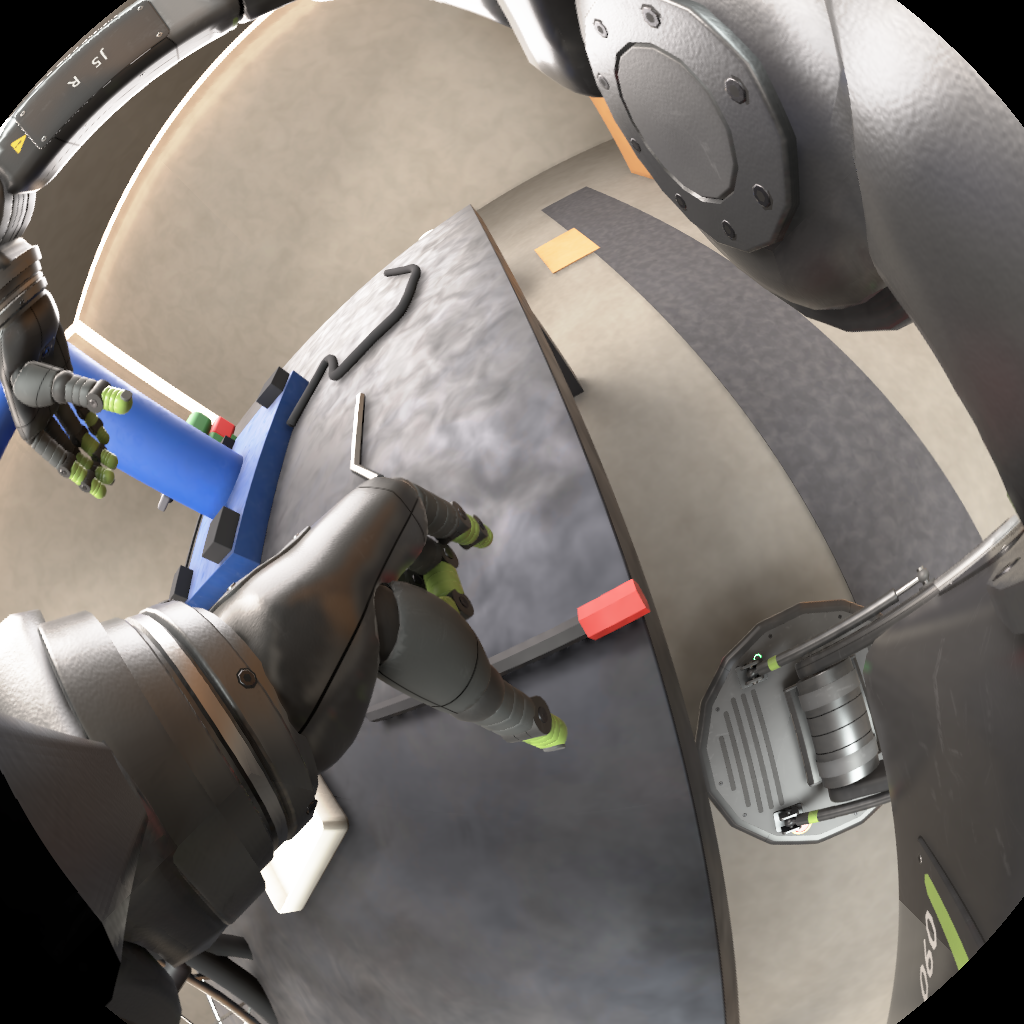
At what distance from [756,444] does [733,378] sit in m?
0.29

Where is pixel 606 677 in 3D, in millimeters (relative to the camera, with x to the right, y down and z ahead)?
(60, 105, 225)

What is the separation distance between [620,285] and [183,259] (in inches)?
234.97

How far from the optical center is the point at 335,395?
0.72m

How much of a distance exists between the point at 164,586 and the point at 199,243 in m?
4.93

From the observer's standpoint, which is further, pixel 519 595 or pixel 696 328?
pixel 696 328

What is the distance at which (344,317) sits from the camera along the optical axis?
105.4 cm

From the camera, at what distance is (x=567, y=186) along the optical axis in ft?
9.40

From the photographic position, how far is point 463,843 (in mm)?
214

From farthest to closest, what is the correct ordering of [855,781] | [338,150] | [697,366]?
1. [338,150]
2. [697,366]
3. [855,781]

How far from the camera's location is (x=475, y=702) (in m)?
0.11

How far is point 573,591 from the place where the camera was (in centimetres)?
26.5

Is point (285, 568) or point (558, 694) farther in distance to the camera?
point (558, 694)

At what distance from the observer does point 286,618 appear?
67mm

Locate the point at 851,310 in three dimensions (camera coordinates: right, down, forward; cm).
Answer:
(6.2, -3.7, 4.4)

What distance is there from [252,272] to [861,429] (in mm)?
6419

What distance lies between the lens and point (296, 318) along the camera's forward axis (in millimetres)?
4650

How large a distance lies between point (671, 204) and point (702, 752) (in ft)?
9.51

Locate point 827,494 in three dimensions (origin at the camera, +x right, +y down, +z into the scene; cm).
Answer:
(90.0, -5.0, 84.4)

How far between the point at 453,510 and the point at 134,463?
885 mm

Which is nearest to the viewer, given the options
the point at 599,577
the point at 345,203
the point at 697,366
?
the point at 599,577

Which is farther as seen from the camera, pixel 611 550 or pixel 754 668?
pixel 754 668

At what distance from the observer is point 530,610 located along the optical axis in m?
0.28
